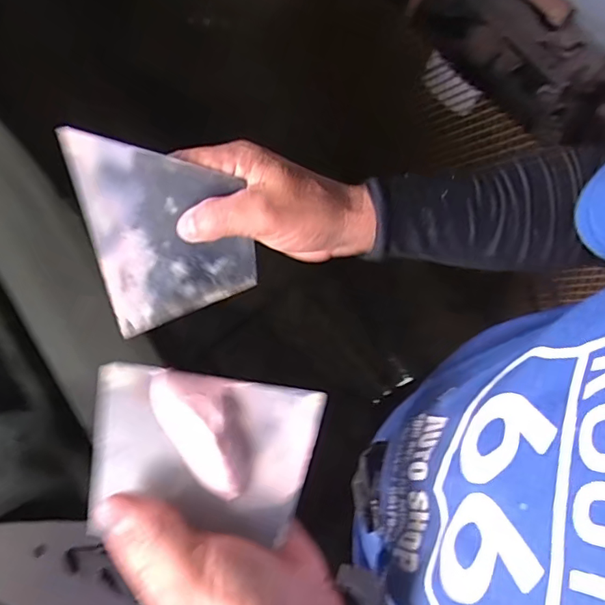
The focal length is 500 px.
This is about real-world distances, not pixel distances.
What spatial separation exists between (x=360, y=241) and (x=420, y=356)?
72.12 inches

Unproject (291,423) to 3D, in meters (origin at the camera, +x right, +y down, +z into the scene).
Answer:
(-0.007, 0.070, 0.288)

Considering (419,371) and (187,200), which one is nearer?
(187,200)

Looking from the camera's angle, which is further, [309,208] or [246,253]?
[246,253]

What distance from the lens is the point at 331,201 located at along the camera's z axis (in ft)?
1.02

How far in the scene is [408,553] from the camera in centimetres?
31.7

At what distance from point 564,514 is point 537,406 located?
5.8 centimetres

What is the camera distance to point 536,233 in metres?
0.36

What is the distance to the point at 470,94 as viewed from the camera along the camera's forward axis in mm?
1607

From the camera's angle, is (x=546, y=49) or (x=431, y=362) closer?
(x=546, y=49)

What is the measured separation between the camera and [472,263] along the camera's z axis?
383mm

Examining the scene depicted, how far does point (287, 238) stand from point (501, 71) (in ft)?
5.53

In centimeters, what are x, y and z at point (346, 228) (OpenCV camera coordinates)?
(2.8, -4.7, 31.9)

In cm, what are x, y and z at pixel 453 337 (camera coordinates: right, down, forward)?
(61.9, 14.2, 205.4)

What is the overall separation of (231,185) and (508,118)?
1.53m

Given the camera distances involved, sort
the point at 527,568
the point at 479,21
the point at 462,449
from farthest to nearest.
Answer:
the point at 479,21
the point at 462,449
the point at 527,568

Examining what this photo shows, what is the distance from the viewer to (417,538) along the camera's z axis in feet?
1.04

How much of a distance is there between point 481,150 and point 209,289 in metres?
1.55

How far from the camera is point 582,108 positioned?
1.63 meters

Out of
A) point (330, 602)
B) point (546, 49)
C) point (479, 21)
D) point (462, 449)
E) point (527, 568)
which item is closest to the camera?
point (527, 568)

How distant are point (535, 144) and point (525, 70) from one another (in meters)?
0.30

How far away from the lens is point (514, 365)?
296mm

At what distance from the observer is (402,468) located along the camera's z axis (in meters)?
0.37
